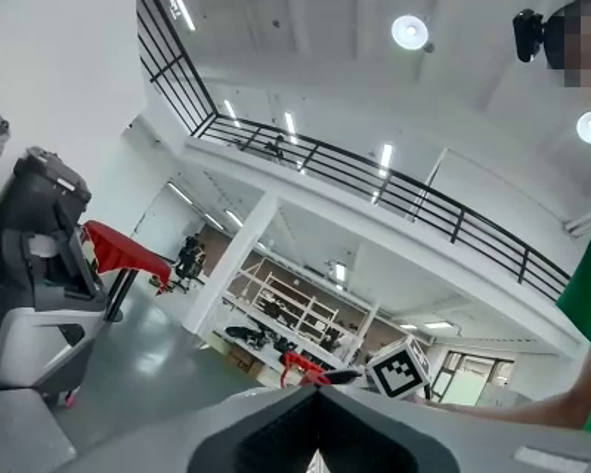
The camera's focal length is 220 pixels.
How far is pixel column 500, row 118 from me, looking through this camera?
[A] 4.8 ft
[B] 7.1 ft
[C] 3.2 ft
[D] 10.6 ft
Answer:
[D]
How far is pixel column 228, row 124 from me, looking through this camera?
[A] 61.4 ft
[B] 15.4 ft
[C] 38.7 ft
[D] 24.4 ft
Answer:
[B]
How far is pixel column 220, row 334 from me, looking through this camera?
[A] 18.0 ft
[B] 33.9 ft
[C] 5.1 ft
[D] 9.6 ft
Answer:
[D]
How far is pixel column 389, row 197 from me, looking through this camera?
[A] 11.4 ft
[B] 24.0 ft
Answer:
[A]
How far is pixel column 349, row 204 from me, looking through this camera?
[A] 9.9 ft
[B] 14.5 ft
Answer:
[A]
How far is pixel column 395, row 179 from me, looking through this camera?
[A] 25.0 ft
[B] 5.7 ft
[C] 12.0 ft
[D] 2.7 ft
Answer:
[C]
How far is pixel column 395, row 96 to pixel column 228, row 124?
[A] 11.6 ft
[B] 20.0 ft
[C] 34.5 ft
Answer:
[A]
